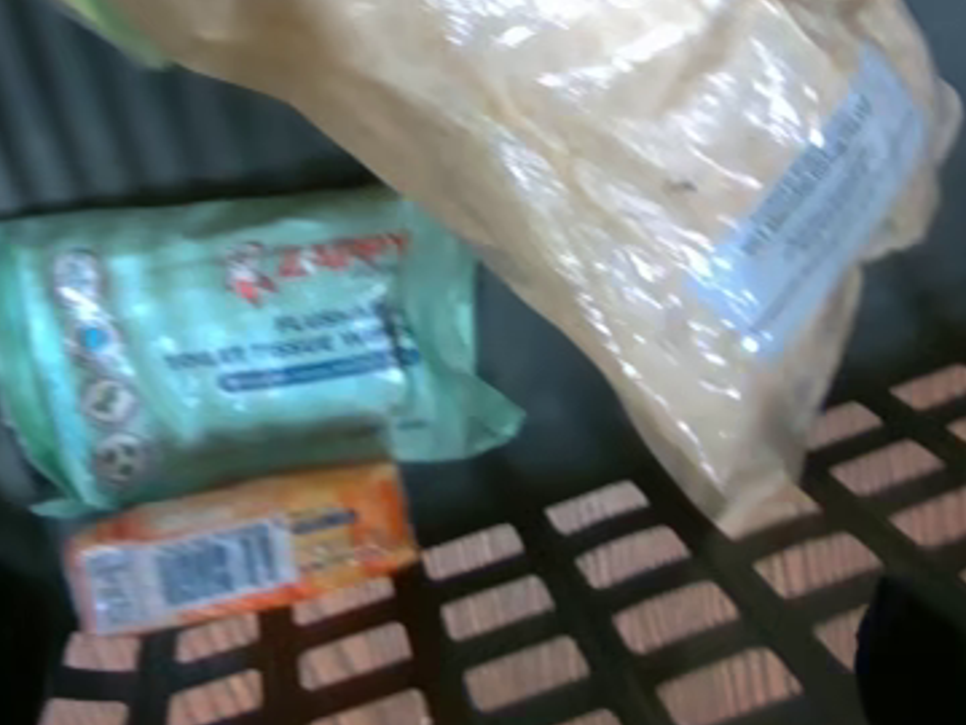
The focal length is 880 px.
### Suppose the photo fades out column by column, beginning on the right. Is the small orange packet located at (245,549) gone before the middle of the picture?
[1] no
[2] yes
[1]

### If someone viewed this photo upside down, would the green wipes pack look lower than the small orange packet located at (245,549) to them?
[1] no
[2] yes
[2]

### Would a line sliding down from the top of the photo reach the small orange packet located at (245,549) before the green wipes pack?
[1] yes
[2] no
[2]

